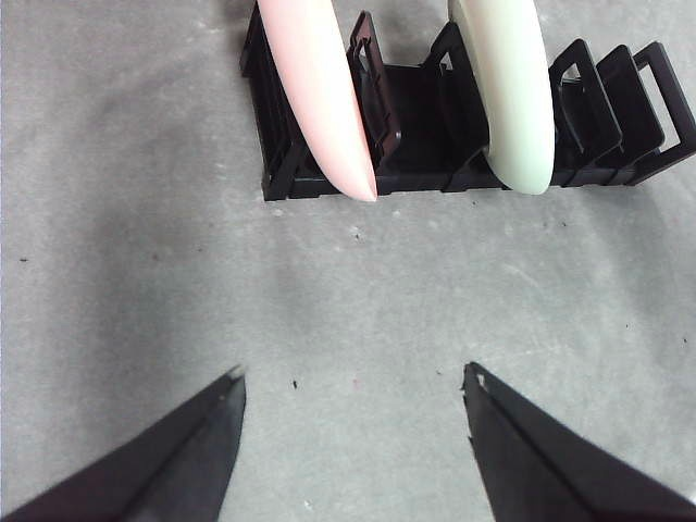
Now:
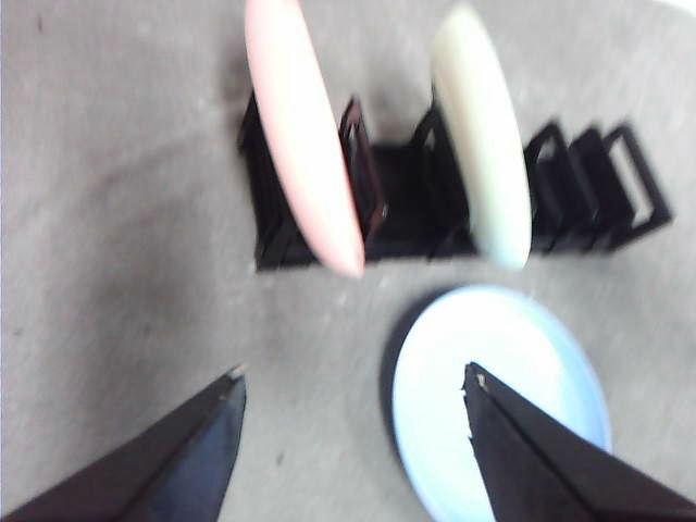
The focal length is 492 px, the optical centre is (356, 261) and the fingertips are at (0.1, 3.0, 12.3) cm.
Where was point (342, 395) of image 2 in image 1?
[356, 324]
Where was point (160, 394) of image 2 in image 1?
[171, 321]
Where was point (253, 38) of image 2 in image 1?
out of view
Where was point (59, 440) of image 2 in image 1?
[73, 366]
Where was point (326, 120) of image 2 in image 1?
[334, 39]
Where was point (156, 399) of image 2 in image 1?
[167, 327]
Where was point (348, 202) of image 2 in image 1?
[358, 127]
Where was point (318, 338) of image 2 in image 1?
[330, 267]
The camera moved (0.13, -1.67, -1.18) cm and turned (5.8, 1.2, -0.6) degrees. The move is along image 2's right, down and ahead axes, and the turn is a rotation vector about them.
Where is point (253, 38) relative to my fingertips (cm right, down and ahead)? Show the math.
Same point in image 1: out of view, so can't triangulate
Estimated depth ≈ 27.2 cm
Right of the camera = (x - centre x) * depth / focal length = (253 - 356) * 27.2 / 492 = -5.7 cm
Down from the camera = (y - centre y) * depth / focal length = (38 - 261) * 27.2 / 492 = -12.3 cm
From the fingertips = (right, down, depth) - fingertips = (-5.7, -12.3, 27.2) - (0.1, 3.0, 12.3) = (-5.8, -15.3, 14.9) cm
Would the fingertips close on that exact spot? no
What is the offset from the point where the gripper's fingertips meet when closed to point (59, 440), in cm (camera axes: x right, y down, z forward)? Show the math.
Same point in image 1: (73, 366)
Lens distortion: small
Without the rotation = (73, 366) rotated by (-5.8, -1.2, 0.6) degrees = (50, 418)
Shift in y = 418 - 440 = -22 px
Pixels from centre = 418 - 261 = 157 px
Depth = (focal length * move down - pixels from centre * move ahead) / shift = (492 * (-1.67) - 157 * (-1.18)) / (-22) = (-821.64 - (-185.26)) / (-22) = -636.38 / (-22) = 28.9 cm
Right of the camera = (x - centre x) * depth / focal length = (59 - 356) * 28.9 / 492 = -17.4 cm
Down from the camera = (y - centre y) * depth / focal length = (440 - 261) * 28.9 / 492 = 10.5 cm
From the fingertips = (right, down, depth) - fingertips = (-17.4, 10.5, 28.9) - (0.1, 3.0, 12.3) = (-17.5, 7.5, 16.6) cm
Would the fingertips close on that exact spot? no
